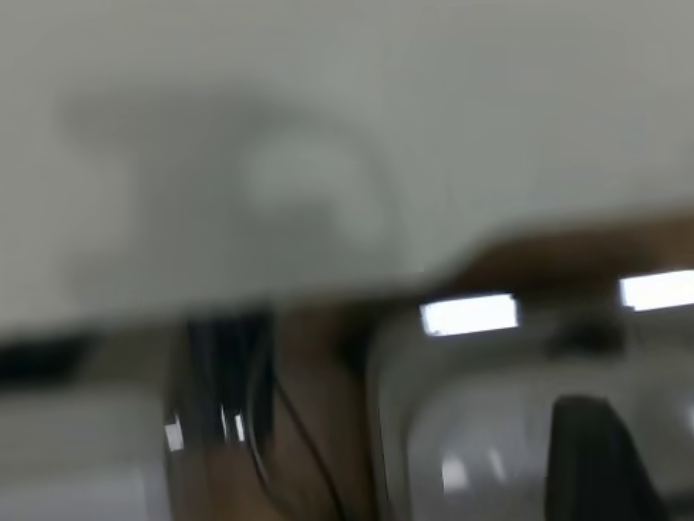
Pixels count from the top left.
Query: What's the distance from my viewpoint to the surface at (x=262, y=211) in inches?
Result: around 17.7 inches
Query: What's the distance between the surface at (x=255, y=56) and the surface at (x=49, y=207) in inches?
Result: around 4.9 inches
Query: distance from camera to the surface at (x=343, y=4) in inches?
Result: around 17.3 inches
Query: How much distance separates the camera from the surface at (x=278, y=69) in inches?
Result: around 17.3 inches
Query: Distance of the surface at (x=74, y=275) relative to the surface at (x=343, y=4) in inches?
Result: around 7.5 inches
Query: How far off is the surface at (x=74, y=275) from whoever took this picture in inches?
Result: around 17.4 inches
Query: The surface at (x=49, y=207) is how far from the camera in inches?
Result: around 17.2 inches
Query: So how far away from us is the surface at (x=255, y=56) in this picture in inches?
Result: around 17.2 inches
